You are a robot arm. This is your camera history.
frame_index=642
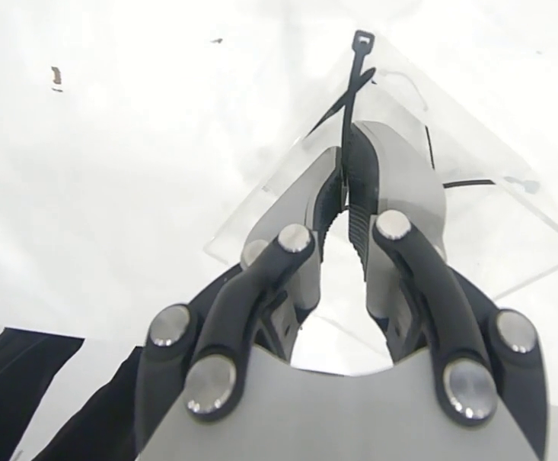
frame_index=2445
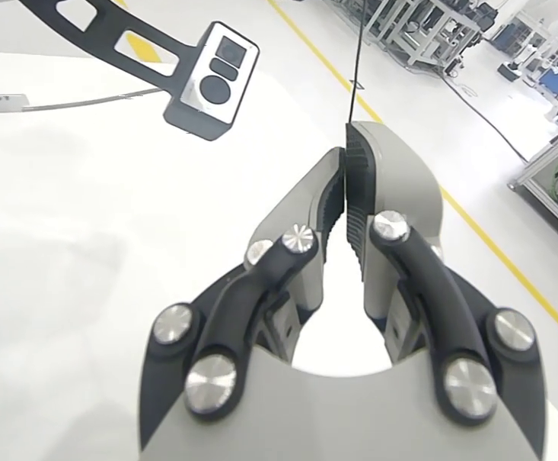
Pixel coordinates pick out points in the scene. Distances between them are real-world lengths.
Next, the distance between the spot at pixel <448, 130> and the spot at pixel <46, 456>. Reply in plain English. The spot at pixel <448, 130> and the spot at pixel <46, 456> are 3381 mm apart.
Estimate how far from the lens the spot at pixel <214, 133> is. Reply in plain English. The spot at pixel <214, 133> has a depth from the camera of 206 mm.
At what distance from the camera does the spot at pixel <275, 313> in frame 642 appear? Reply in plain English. The estimated depth of the spot at pixel <275, 313> in frame 642 from the camera is 87 mm.
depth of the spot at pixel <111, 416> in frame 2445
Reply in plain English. From where the picture was taken, the spot at pixel <111, 416> in frame 2445 is about 341 mm away.
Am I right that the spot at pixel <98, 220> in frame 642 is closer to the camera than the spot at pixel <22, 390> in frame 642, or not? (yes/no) yes
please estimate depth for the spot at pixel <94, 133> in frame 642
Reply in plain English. The z-distance from the camera to the spot at pixel <94, 133> in frame 642 is 170 mm.
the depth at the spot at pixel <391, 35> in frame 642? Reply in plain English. The spot at pixel <391, 35> in frame 642 appears at a camera distance of 102 mm.
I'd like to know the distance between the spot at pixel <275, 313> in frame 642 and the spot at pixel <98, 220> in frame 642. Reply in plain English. The spot at pixel <98, 220> in frame 642 lies at a distance from the spot at pixel <275, 313> in frame 642 of about 163 mm.
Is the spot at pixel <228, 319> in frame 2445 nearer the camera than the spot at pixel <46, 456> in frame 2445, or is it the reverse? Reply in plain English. Of the spot at pixel <228, 319> in frame 2445 and the spot at pixel <46, 456> in frame 2445, the lower depth value goes to the spot at pixel <228, 319> in frame 2445.
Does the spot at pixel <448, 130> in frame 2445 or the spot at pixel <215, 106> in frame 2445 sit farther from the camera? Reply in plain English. For the spot at pixel <448, 130> in frame 2445 versus the spot at pixel <215, 106> in frame 2445, the deeper object is the spot at pixel <448, 130> in frame 2445.
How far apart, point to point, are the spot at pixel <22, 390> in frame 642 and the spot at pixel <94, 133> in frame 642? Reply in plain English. Taking depth into account, the spot at pixel <22, 390> in frame 642 and the spot at pixel <94, 133> in frame 642 are 805 mm apart.
